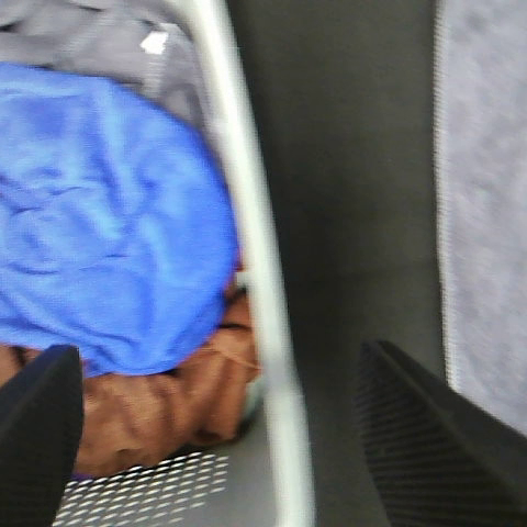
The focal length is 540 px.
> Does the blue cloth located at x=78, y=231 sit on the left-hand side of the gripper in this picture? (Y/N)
Y.
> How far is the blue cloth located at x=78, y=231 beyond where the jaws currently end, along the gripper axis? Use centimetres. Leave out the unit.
20.7
